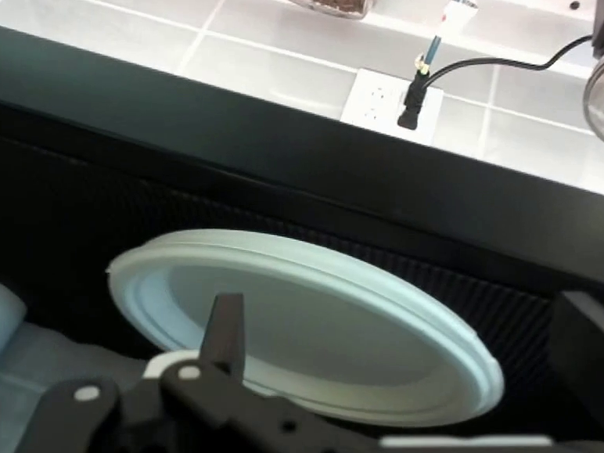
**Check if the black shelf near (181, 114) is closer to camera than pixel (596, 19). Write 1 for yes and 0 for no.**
1

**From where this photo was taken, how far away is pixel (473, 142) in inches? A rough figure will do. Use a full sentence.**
Measured from the camera, pixel (473, 142) is 29 in away.

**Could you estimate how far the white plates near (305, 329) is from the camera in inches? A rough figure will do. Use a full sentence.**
Relative to the camera, the white plates near (305, 329) sits at a depth of 13 in.

